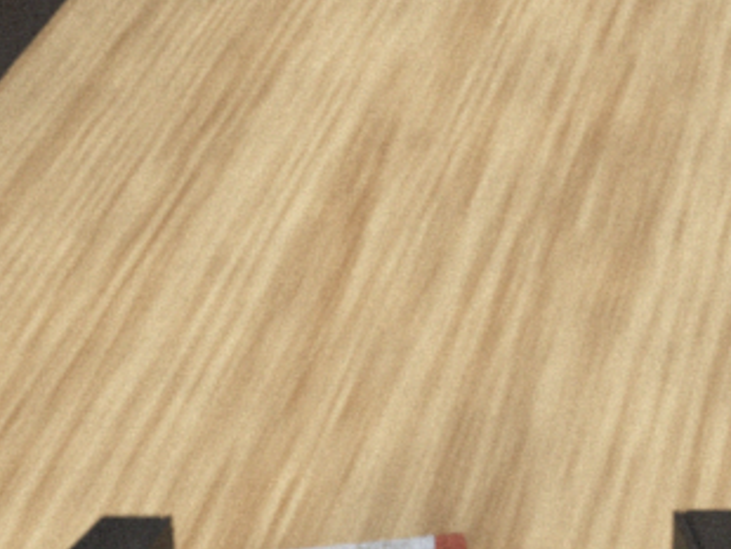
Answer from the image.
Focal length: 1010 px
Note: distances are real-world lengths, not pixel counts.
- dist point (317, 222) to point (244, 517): 0.17 m
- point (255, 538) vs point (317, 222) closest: point (255, 538)
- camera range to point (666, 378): 0.44 m
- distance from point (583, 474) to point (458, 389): 0.07 m
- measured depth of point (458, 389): 0.47 m
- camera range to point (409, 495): 0.44 m
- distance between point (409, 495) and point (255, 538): 0.07 m
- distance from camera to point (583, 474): 0.43 m
